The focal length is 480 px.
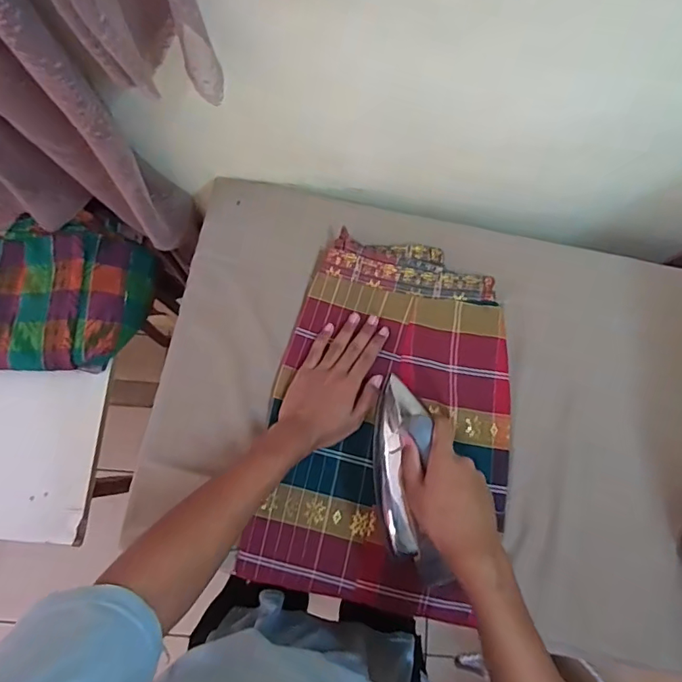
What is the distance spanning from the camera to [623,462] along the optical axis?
22.02 inches

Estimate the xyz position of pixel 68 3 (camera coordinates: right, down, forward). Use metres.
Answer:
(-0.191, -0.237, 0.340)

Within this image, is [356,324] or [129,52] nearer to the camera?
[129,52]

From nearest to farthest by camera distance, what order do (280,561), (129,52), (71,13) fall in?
(71,13)
(129,52)
(280,561)

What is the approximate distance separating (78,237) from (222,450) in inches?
15.38

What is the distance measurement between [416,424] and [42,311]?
57.2 centimetres

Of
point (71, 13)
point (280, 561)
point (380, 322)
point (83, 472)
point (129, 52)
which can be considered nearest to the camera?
point (71, 13)

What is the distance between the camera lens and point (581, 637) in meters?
0.55

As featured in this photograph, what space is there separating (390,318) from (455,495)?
0.800ft

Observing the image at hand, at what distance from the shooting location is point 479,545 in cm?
40.7

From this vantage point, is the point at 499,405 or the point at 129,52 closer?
the point at 129,52

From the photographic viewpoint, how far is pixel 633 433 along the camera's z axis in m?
0.56

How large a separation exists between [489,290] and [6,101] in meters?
0.56

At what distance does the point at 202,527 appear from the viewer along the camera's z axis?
43.9 centimetres

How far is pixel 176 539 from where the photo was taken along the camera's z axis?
425 millimetres

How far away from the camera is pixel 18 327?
0.70 m

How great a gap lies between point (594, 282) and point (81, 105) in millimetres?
593

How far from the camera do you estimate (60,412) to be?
2.392 ft

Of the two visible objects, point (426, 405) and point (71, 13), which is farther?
point (426, 405)

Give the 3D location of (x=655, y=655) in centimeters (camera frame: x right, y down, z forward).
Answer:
(35.3, 35.3, 54.4)

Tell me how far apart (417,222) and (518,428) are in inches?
11.24

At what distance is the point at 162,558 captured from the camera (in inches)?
16.14

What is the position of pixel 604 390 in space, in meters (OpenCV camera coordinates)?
(0.313, 0.059, 0.575)
